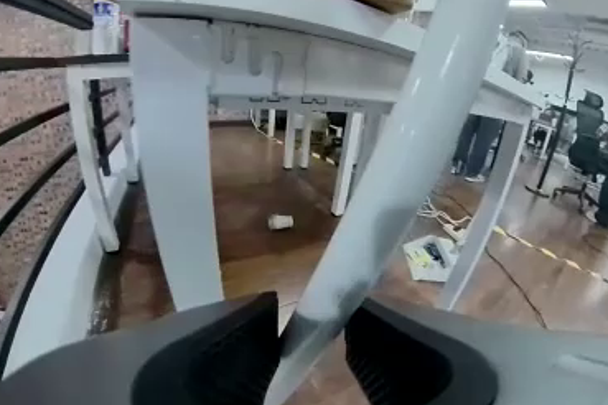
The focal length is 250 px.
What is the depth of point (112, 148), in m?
1.41
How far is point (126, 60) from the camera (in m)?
0.63
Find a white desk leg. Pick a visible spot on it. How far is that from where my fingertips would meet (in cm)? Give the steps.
Where the fingertips would meet: at (322, 288), depth ≈ 11.0 cm
White desk leg: at (170, 93), depth ≈ 14.9 cm
Forward = object depth - fingertip depth = 14.9 - 11.0 = 3.9 cm
Right of the fingertips ≈ -9.7 cm
Down from the fingertips ≈ -10.7 cm
Total distance = sqrt(forward^2 + right^2 + down^2) = sqrt(3.9^2 + (-9.7)^2 + (-10.7)^2) = 15.0 cm
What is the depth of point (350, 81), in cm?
21.4
